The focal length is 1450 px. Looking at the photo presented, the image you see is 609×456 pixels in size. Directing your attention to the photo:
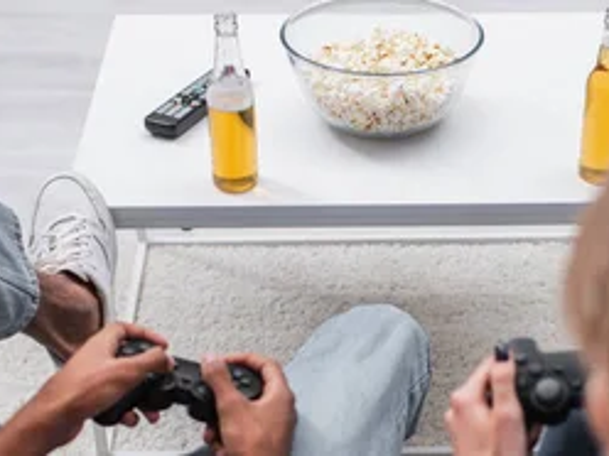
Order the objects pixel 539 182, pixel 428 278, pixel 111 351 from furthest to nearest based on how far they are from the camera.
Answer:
pixel 428 278 → pixel 539 182 → pixel 111 351

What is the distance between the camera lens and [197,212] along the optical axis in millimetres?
1387

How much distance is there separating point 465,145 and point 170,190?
0.30 m

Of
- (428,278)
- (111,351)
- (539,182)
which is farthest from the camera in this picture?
(428,278)

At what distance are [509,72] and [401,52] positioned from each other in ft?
0.57

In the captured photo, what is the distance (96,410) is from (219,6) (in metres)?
1.56

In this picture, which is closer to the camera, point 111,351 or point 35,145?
point 111,351

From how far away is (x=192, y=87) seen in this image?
1.56 metres

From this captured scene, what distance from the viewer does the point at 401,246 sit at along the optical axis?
75.8 inches

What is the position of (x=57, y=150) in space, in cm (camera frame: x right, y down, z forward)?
(-36, -11, 216)

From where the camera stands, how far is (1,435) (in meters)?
1.08

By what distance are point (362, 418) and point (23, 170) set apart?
3.33ft

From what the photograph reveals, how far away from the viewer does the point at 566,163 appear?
143cm

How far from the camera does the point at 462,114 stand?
5.01ft

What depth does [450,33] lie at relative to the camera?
1612 mm

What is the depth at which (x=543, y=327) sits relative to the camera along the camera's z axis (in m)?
1.78

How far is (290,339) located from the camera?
5.79ft

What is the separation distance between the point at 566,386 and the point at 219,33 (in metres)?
0.55

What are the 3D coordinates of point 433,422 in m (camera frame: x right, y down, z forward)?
(0.15, 0.22, 1.65)

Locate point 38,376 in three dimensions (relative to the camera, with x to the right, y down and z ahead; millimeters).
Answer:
(-313, 175, 1732)

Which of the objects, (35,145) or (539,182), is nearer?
(539,182)

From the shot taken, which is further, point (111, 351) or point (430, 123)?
point (430, 123)

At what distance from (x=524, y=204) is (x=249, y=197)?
0.86 ft
